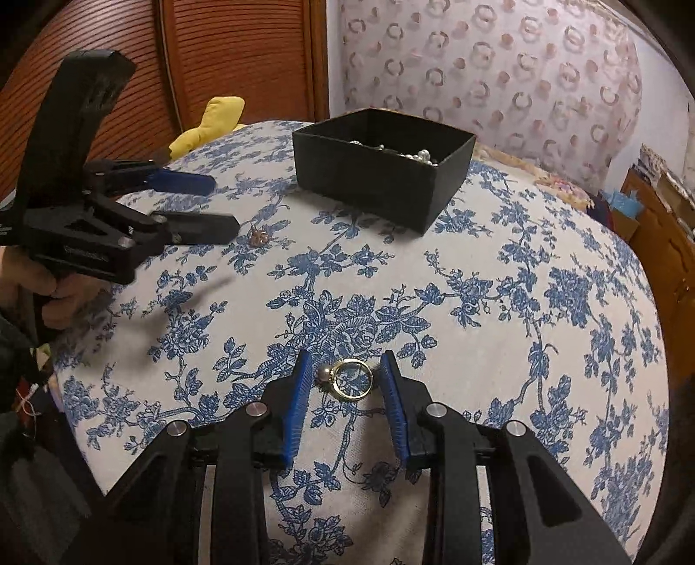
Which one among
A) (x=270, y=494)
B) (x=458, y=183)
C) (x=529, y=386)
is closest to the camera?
(x=270, y=494)

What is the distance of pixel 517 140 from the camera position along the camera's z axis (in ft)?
4.610

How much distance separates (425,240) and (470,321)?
73 mm

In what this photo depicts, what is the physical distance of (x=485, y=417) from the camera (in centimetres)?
10.9

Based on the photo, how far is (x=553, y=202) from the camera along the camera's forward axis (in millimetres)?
244

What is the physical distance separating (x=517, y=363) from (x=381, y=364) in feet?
0.270

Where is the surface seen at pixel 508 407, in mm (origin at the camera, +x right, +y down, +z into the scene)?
(84, 59, 111)

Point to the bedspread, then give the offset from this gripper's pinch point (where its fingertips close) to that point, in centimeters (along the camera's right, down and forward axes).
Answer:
(542, 268), offset (15.8, -5.6, 4.4)

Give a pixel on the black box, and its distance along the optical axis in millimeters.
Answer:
[381,174], 175 millimeters

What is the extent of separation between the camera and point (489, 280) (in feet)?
0.541

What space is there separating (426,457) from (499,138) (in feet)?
7.046

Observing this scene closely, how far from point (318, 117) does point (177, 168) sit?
48.13 inches

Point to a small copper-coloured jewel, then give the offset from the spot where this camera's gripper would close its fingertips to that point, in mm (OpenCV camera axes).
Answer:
[260,236], offset (-64, -78, 59)

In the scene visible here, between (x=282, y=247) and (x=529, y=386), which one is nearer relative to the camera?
(x=529, y=386)

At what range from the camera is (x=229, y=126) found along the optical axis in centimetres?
55.4

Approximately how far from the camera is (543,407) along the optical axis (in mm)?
108

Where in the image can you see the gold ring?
(353, 378)

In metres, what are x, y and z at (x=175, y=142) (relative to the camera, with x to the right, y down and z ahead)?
(-0.401, -0.353, 0.459)

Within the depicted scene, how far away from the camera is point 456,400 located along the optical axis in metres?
0.117

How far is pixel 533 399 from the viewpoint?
0.112 meters

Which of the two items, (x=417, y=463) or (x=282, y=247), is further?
(x=282, y=247)
